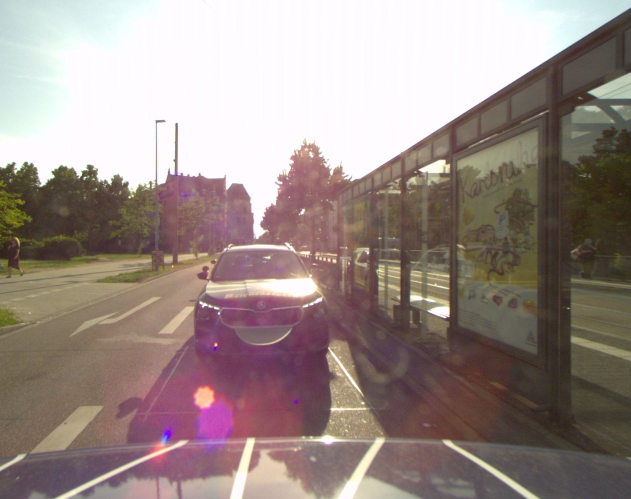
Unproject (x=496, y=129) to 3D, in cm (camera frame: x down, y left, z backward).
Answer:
(-104, -151, -361)

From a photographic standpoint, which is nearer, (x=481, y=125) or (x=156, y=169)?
(x=481, y=125)

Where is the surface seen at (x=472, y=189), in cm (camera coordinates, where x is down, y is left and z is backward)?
(-57, -145, -397)

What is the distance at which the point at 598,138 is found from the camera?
14.7 ft

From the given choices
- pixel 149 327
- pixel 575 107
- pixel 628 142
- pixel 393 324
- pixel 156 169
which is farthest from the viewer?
pixel 156 169

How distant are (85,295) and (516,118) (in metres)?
12.5

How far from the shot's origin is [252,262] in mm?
5936

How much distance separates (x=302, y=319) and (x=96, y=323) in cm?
581

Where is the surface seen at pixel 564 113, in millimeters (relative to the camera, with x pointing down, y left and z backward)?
(-912, -1617, -2888)

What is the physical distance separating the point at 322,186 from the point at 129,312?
10.1 m

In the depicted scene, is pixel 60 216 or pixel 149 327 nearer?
pixel 149 327

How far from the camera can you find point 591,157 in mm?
4997

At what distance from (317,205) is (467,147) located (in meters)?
13.3

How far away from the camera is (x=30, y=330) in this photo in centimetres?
693

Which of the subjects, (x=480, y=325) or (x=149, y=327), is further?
(x=149, y=327)

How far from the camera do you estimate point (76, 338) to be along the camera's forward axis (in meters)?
6.50

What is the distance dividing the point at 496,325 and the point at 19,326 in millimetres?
8653

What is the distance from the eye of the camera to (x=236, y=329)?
4.33 m

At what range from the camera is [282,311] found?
4.48m

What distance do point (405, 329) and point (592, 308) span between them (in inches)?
343

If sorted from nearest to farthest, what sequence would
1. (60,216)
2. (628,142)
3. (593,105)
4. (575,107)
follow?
1. (593,105)
2. (575,107)
3. (628,142)
4. (60,216)

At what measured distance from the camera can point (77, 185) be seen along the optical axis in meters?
50.5

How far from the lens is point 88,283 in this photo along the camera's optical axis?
1440 cm
